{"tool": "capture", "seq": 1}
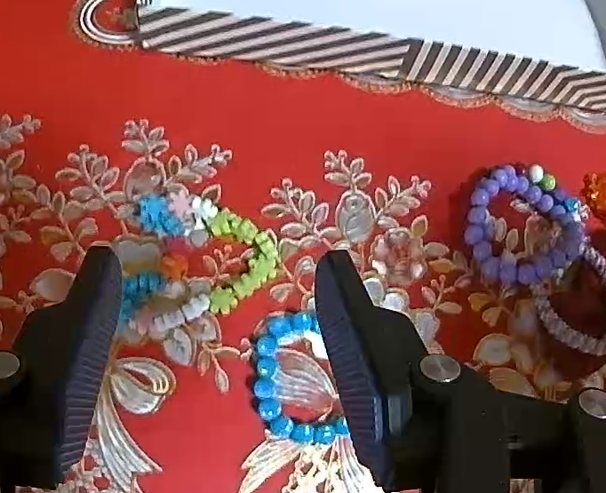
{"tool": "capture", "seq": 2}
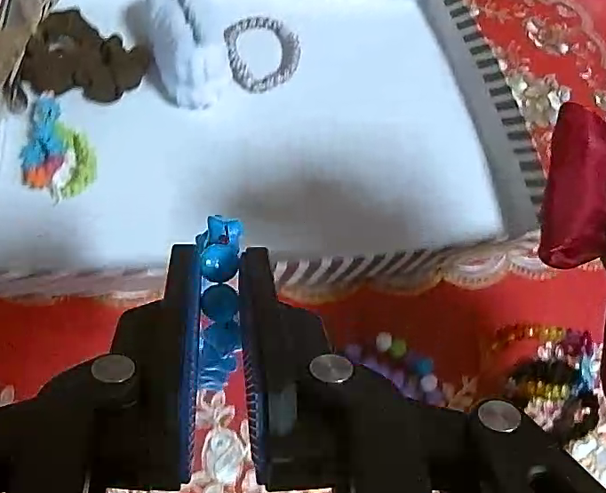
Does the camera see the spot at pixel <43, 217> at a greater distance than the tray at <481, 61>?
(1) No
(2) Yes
1
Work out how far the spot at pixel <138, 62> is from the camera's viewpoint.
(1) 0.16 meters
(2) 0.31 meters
2
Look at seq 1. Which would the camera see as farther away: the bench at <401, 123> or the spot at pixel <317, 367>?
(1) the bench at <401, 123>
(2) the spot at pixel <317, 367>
1
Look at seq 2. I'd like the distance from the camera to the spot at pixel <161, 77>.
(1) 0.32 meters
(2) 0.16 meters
1
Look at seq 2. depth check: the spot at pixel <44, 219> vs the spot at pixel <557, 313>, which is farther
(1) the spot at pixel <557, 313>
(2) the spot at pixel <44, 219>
1
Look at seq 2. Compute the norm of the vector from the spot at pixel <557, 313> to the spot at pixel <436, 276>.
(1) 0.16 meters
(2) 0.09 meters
2
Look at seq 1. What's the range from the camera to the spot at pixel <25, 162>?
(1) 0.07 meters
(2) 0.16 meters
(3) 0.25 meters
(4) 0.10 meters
3
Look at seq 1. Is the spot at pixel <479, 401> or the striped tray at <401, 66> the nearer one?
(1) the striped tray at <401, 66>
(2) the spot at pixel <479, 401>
2
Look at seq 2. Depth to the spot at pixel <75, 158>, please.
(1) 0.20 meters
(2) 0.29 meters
2
